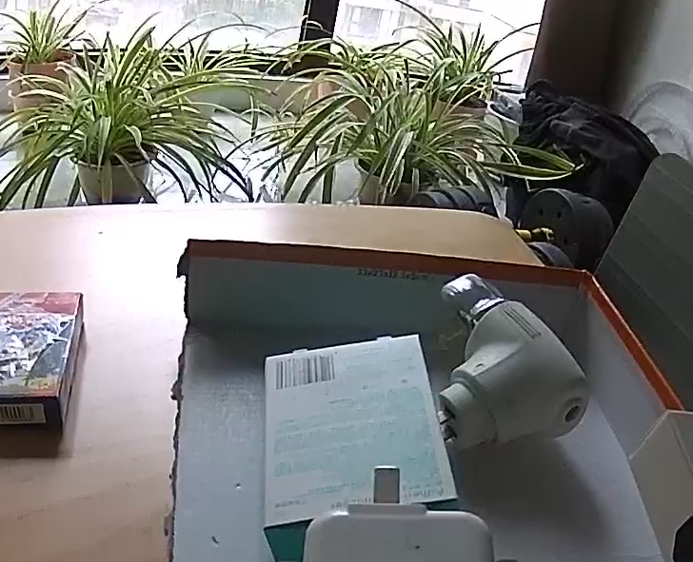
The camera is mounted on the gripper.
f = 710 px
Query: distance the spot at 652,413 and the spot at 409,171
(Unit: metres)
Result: 0.989 metres.
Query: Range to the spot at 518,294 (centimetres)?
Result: 38.6 centimetres.
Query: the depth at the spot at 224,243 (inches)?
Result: 14.2 inches.
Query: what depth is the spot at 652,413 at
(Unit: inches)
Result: 12.4 inches.
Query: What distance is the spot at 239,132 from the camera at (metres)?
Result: 1.495 metres.
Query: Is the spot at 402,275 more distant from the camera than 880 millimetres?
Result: No.
